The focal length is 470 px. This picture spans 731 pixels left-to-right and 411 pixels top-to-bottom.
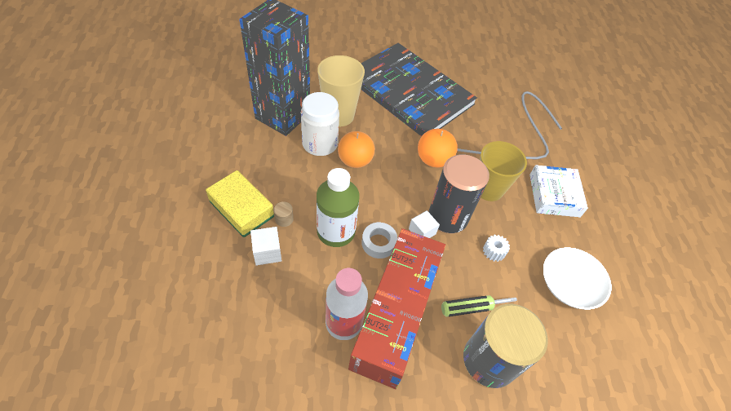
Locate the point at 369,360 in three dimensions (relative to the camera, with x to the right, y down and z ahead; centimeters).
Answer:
(0.4, 18.5, 55.8)

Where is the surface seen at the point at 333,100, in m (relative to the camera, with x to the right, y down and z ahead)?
(-0.052, -0.170, 0.758)

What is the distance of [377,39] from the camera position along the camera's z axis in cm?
101.8

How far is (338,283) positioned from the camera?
53.5 cm

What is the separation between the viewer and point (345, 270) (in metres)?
0.546

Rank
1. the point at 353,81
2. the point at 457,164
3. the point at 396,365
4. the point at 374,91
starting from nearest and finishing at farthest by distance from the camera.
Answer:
the point at 396,365 < the point at 457,164 < the point at 353,81 < the point at 374,91

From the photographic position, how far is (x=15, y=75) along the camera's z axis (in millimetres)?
870

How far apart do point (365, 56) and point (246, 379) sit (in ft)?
2.215

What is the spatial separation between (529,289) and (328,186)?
0.339 metres

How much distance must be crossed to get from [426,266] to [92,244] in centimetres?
48.6

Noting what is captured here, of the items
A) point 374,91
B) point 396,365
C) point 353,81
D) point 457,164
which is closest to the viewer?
point 396,365

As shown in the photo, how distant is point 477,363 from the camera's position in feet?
1.913

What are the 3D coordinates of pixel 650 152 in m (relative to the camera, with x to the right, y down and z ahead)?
(0.539, -0.099, 0.885)

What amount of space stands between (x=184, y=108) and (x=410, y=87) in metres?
0.425

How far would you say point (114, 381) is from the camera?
0.582 meters

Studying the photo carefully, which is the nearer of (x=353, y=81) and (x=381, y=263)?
(x=381, y=263)

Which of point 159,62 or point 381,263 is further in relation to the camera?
point 159,62

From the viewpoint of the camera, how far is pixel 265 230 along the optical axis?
2.228 ft

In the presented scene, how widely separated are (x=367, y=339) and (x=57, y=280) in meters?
0.441

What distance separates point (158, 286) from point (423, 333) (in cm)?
37.5

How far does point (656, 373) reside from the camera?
2.106ft

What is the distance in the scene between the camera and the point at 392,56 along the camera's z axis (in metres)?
0.961
